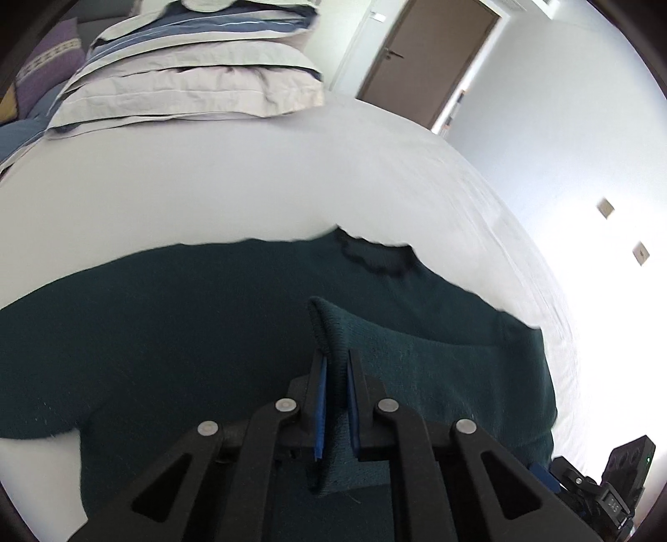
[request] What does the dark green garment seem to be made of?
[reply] Knitted fabric
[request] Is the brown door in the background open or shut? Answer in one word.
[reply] Shut
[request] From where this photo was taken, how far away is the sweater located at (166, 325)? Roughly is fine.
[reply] 6 inches
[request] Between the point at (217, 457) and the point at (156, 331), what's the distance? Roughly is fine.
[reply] 5 inches
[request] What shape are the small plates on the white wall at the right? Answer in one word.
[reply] Square
